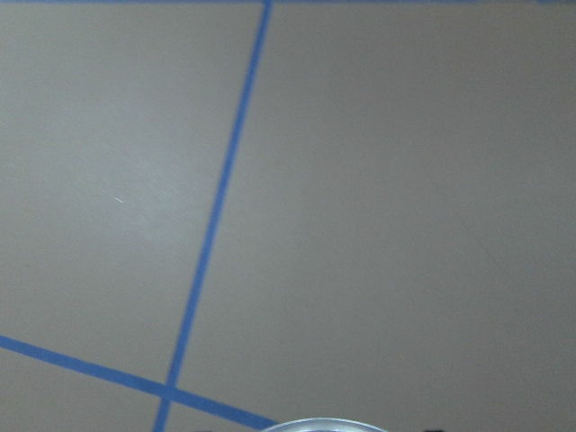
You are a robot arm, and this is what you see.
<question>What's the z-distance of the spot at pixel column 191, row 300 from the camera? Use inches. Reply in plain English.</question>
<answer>The camera sees the spot at pixel column 191, row 300 at a depth of 14.4 in.</answer>
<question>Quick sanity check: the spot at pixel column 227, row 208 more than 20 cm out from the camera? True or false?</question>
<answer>True</answer>
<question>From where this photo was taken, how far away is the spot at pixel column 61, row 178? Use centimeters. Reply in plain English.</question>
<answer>From the lens, the spot at pixel column 61, row 178 is about 44.4 cm away.</answer>
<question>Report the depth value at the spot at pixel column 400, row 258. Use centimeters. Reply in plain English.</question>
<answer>In camera coordinates, the spot at pixel column 400, row 258 has a depth of 33.4 cm.</answer>
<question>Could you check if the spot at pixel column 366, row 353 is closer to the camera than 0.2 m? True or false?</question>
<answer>False</answer>
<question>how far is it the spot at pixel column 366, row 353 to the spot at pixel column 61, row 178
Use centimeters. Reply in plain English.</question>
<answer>The spot at pixel column 366, row 353 and the spot at pixel column 61, row 178 are 35.7 cm apart.</answer>
